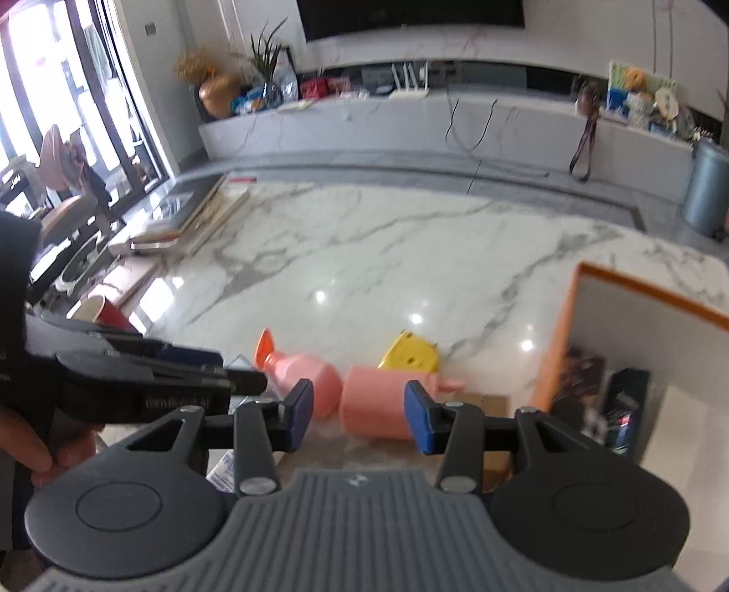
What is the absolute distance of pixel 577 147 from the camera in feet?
4.01

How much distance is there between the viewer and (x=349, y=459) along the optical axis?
0.27 metres

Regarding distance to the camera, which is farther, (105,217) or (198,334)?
(105,217)

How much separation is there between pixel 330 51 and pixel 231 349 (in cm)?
199.6

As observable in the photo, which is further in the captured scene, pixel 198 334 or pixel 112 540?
pixel 198 334

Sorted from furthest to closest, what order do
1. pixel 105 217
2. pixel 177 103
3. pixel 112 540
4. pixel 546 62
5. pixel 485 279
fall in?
pixel 177 103
pixel 105 217
pixel 546 62
pixel 485 279
pixel 112 540

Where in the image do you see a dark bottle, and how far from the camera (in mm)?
(627,417), 207 mm

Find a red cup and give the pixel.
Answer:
(103, 312)

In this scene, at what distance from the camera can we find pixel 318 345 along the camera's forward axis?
0.37 metres

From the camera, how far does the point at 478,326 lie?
1.134 feet

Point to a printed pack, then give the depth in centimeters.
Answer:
[581, 380], 24.8 centimeters

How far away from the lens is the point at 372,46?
1.50m

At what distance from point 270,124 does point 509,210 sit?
1.91 meters

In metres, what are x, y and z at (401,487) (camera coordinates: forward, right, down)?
(0.053, 0.007, 0.031)

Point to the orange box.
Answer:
[554, 360]

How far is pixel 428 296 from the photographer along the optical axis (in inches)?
15.25

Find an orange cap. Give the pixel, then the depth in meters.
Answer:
(264,349), 0.341 meters

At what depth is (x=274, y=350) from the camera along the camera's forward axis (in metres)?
0.35

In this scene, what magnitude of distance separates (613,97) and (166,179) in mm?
3092

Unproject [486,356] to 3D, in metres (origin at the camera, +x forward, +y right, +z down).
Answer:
(0.319, 0.125, 0.049)

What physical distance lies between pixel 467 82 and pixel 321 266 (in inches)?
65.48

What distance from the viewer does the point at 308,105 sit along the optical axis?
170.7 cm
